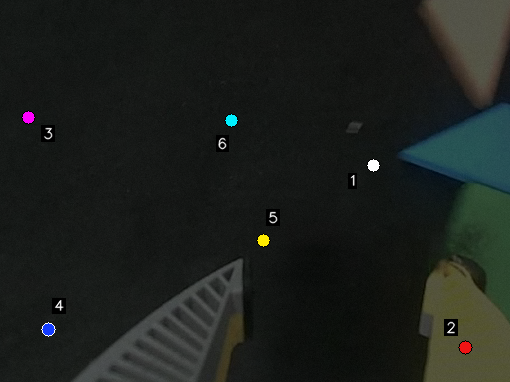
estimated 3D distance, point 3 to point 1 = 4 inches.
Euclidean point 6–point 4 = 3 inches.
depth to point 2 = 4 inches.
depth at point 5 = 6 inches.
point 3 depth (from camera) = 6 inches.
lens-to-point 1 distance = 6 inches.
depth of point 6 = 6 inches.
